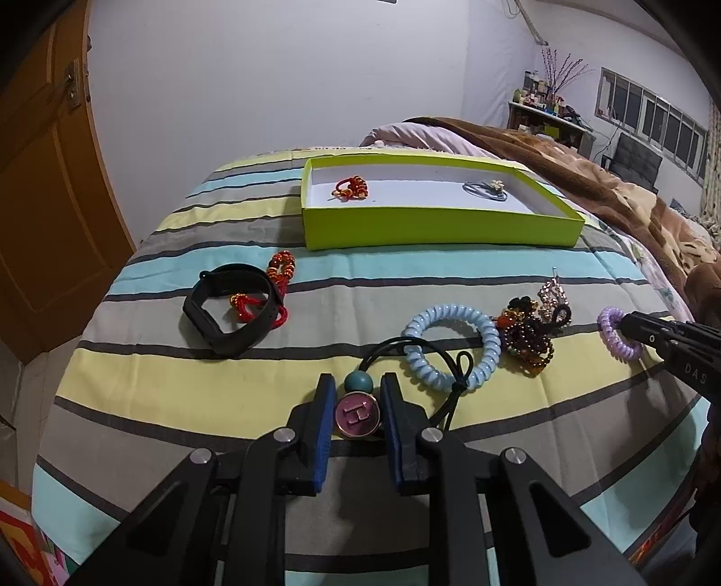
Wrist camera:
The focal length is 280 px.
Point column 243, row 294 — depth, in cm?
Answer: 15.3 cm
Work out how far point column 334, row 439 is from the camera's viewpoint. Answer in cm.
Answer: 10.9 cm
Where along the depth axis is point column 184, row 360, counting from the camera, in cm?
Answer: 13.4 cm
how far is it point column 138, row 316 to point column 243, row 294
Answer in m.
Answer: 0.092 m
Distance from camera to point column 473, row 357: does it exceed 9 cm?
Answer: yes
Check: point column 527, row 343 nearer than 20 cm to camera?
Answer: yes
